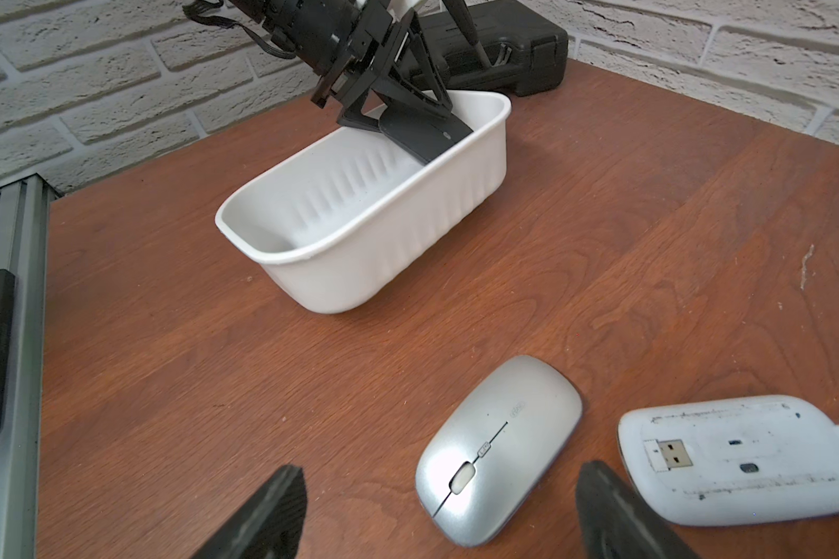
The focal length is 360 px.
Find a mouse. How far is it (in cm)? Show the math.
Location: (493, 449)
Endpoints: (436, 524), (554, 369)
Apparent size = √((554 - 436)² + (524 - 369)²) = 195 px
Physical size ≈ 10.6 cm
Depth = focal length × physical size / apparent size = 360 × 10.6 / 195 = 19.6 cm
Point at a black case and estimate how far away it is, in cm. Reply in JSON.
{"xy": [508, 23], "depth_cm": 48.1}
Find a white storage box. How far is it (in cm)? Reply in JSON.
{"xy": [286, 218], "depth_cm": 32.0}
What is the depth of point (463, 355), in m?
0.25
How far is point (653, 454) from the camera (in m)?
0.18
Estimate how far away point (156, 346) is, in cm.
28.6
